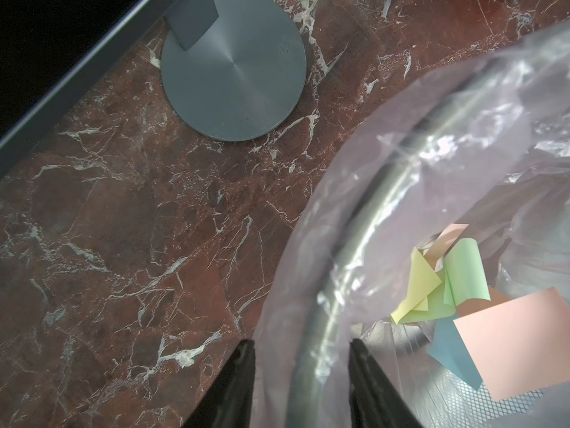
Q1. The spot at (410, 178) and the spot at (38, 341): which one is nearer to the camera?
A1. the spot at (410, 178)

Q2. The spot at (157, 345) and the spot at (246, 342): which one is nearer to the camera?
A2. the spot at (246, 342)

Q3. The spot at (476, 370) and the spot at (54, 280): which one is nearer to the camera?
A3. the spot at (476, 370)

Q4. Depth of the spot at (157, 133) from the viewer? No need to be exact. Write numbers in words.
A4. fourteen inches

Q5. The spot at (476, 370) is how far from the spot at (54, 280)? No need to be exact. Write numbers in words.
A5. twenty inches

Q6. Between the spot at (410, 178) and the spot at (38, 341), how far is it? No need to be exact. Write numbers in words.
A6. nineteen inches

